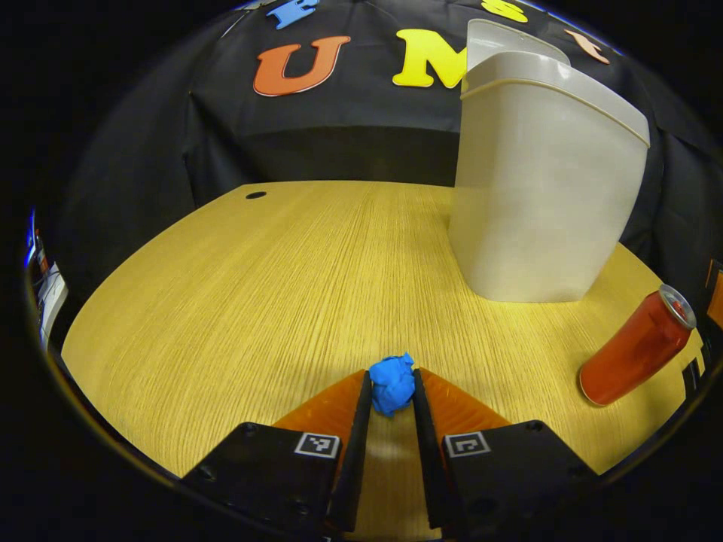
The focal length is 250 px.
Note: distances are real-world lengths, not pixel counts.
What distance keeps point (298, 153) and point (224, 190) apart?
0.307 m

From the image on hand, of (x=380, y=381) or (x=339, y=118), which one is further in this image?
(x=339, y=118)

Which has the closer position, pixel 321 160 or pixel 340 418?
pixel 340 418

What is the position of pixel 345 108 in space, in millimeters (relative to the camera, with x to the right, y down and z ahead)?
(-68, -524, 538)

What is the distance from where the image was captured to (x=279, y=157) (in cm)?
64.1

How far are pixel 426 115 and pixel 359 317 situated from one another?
646 millimetres

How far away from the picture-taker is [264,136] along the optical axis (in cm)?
59.2

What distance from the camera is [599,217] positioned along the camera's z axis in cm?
15.3

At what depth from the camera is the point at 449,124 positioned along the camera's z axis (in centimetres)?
53.9

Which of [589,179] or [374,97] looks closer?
[589,179]

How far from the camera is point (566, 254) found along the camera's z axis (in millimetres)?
193

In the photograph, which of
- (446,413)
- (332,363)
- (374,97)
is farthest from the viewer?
(374,97)

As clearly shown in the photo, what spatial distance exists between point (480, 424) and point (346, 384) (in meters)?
0.076

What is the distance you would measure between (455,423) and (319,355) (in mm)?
144

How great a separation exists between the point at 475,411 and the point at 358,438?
0.177ft

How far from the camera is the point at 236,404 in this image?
0.151 metres

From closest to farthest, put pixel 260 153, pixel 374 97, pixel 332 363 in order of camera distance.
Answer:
1. pixel 332 363
2. pixel 374 97
3. pixel 260 153

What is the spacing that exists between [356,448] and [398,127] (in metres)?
0.738

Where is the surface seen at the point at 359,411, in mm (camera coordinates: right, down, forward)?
(-3, 73, 94)

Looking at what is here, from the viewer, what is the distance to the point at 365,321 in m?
0.230

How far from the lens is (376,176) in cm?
67.8

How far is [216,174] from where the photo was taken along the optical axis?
0.665 m

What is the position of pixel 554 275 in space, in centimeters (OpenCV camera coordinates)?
(22.2, 0.4, 21.3)
